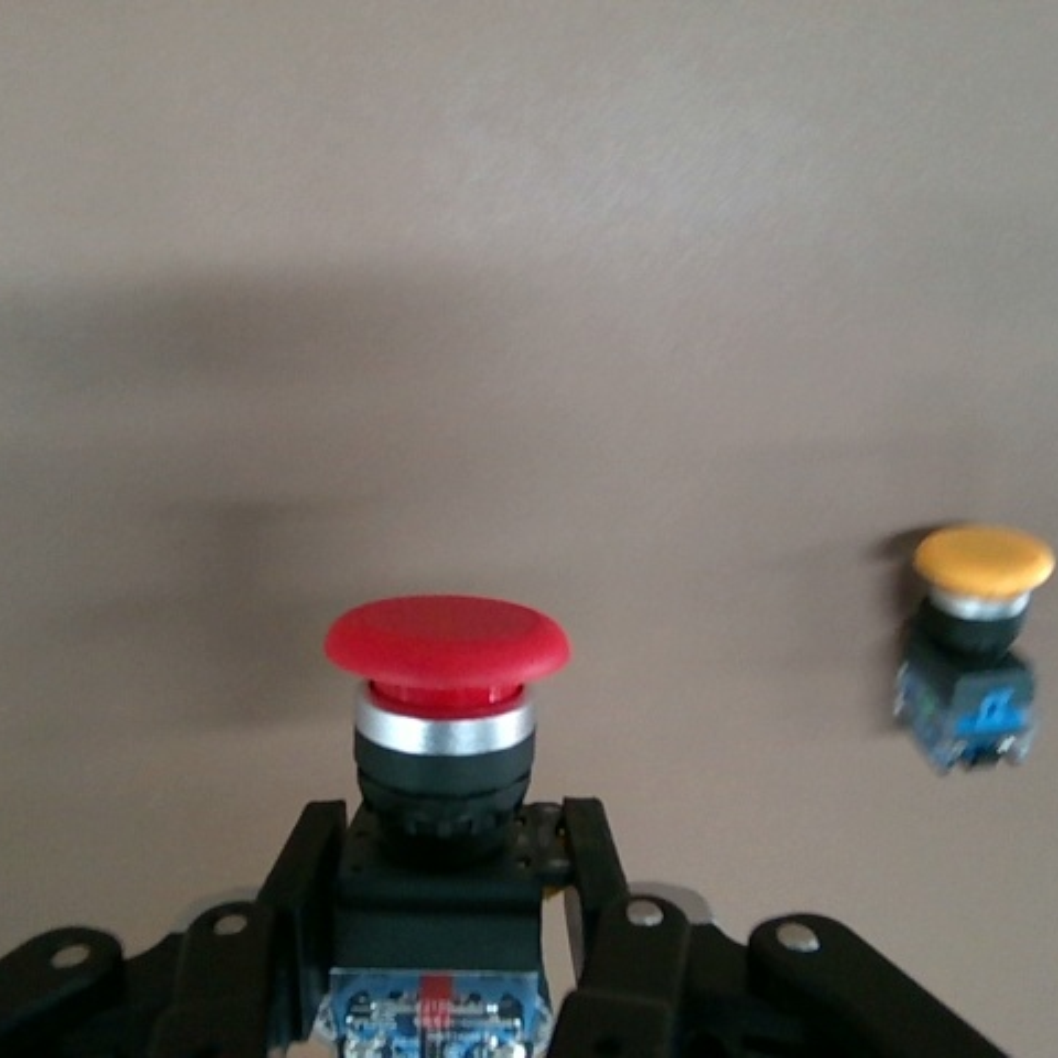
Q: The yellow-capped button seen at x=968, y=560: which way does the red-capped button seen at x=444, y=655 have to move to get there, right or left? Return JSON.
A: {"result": "right"}
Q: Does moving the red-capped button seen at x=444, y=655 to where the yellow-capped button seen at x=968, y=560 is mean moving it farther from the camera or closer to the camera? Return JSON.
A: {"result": "farther"}
